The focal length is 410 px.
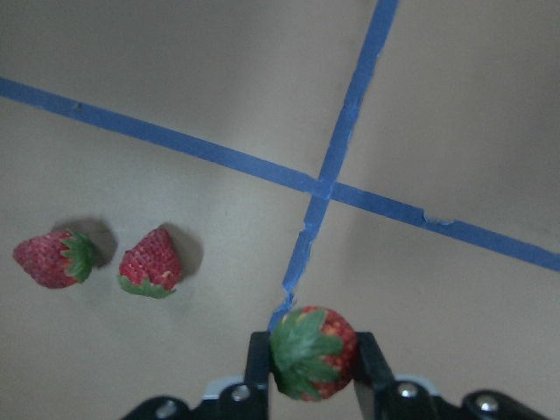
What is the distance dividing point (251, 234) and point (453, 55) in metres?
0.14

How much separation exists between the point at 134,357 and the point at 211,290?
6.9 centimetres

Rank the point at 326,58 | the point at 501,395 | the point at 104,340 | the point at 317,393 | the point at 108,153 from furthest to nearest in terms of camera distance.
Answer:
the point at 104,340 → the point at 108,153 → the point at 326,58 → the point at 317,393 → the point at 501,395

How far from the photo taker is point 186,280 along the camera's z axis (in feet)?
0.77

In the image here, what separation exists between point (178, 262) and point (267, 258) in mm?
48

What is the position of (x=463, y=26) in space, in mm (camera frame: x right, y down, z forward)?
(86, -87, 191)

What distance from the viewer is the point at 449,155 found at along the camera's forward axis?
0.21m

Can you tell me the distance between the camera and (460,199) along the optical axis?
0.691ft

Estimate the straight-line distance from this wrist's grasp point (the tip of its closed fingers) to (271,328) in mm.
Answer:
80

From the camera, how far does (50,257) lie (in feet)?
0.68

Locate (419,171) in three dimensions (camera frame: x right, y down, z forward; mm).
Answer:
(71, -21, 209)

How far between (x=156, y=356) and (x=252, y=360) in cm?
13.7

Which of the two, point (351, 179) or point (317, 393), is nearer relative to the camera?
point (317, 393)

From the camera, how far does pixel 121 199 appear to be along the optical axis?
0.23 meters

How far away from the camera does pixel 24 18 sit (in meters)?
0.21

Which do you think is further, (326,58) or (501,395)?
(326,58)

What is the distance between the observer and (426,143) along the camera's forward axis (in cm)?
20.5

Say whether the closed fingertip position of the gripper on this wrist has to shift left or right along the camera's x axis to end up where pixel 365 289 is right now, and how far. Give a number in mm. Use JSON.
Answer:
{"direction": "right", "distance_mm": 35}

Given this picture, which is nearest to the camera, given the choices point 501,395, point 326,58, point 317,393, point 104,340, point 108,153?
point 501,395

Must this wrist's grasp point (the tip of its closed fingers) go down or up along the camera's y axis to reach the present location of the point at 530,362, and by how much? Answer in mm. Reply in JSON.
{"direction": "down", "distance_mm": 28}

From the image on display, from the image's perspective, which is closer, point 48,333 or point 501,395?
point 501,395

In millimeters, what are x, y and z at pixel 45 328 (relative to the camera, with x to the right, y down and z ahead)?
(-146, 73, 250)

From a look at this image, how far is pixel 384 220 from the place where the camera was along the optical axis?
216mm

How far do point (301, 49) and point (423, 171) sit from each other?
8.7cm

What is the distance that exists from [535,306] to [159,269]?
203mm

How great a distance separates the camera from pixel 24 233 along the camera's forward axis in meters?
0.24

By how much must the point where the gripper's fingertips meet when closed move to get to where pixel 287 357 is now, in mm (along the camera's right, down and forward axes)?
(-10, -11, -31)
